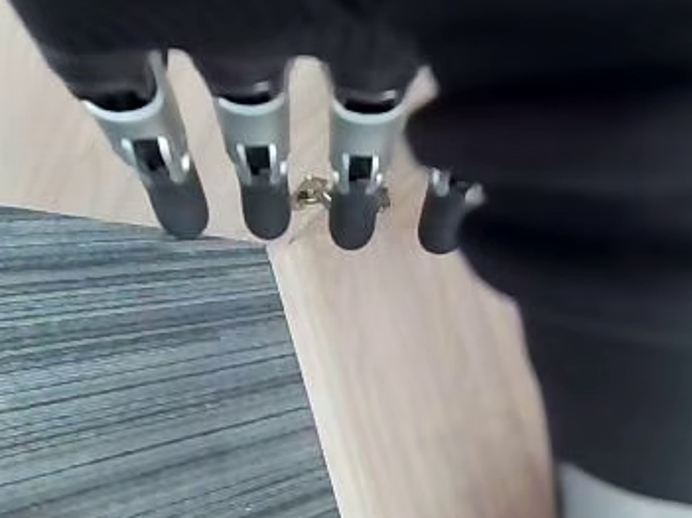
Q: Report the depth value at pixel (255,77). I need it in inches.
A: 4.8 inches
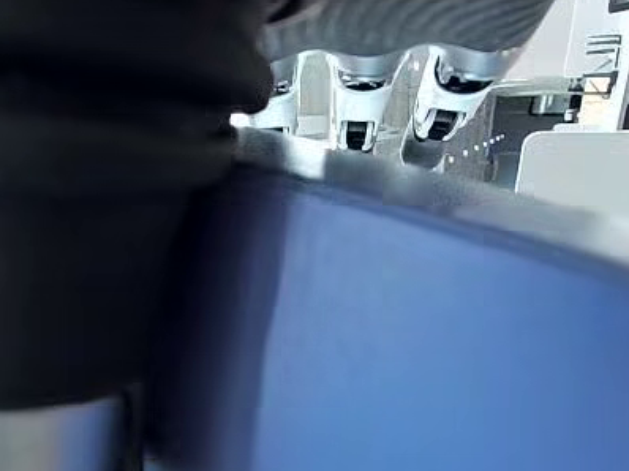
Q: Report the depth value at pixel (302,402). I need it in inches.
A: 3.6 inches
